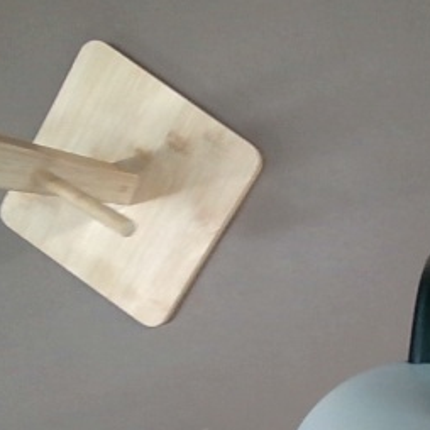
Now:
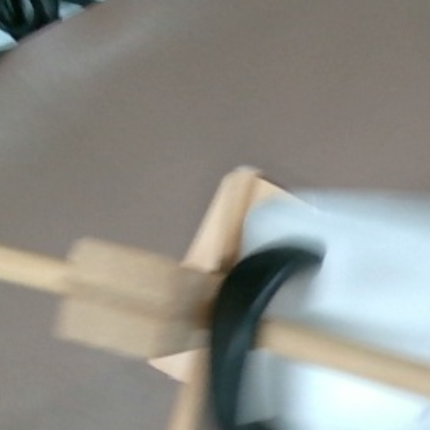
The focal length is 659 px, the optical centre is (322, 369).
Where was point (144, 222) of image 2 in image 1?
[12, 84]
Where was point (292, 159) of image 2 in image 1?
[151, 33]
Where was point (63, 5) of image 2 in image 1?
out of view
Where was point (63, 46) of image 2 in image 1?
out of view
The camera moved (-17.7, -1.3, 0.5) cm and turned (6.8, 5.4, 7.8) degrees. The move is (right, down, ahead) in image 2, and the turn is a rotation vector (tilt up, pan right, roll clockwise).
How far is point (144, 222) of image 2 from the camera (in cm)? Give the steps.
Match in image 1: (12, 84)
Lens distortion: small
Corrected for the turn = (12, 84) rotated by (-6.8, -5.4, -7.8) degrees = (-85, 209)
Parallax in x = -85 - 144 = -229 px
Pixels from centre = -85 - 322 = -407 px
Depth = (focal length · move right - pixels from centre · move ahead) / parallax = (659 · (-17.7) - (-407) · 0.5) / (-229) = (-11664.3 - (-203.5)) / (-229) = -11460.8 / (-229) = 50.0 cm
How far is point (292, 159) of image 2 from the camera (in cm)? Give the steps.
Match in image 1: (151, 33)
Lens distortion: small
Corrected for the turn = (151, 33) rotated by (-6.8, -5.4, -7.8) degrees = (55, 147)
Parallax in x = 55 - 292 = -237 px
Pixels from centre = 55 - 322 = -267 px
Depth = (focal length · move right - pixels from centre · move ahead) / parallax = (659 · (-17.7) - (-267) · 0.5) / (-237) = (-11664.3 - (-133.5)) / (-237) = -11530.8 / (-237) = 48.7 cm
